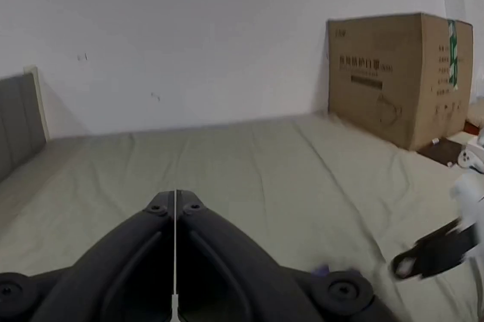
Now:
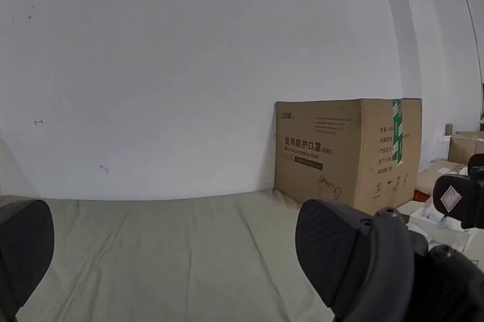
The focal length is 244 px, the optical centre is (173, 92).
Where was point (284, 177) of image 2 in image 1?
[338, 99]
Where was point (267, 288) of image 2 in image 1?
[346, 208]
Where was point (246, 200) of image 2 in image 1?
[303, 122]
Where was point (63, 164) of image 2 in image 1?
[112, 96]
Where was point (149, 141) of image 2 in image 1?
[200, 64]
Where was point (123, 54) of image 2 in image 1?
out of view
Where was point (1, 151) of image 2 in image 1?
[45, 95]
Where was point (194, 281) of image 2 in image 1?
[270, 203]
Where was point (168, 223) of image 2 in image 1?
[229, 146]
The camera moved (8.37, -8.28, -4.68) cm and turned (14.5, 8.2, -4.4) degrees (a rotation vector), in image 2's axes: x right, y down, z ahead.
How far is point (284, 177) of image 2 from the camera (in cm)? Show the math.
In image 1: (338, 99)
Lens distortion: too large to triangulate
Depth: about 116.9 cm
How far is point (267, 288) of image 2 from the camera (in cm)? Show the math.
In image 1: (346, 208)
Lens distortion: too large to triangulate
Depth: about 45.2 cm
